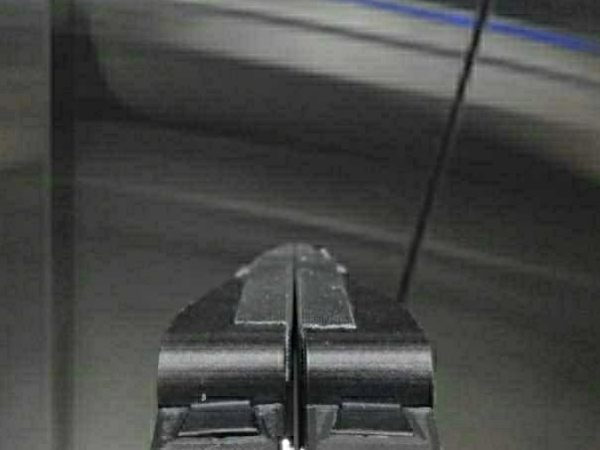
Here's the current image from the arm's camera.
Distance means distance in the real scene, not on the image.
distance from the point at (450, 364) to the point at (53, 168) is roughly 21 inches
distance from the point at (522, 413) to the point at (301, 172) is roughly 17 inches
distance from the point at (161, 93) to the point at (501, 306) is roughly 18 inches
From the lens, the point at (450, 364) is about 33 inches away.
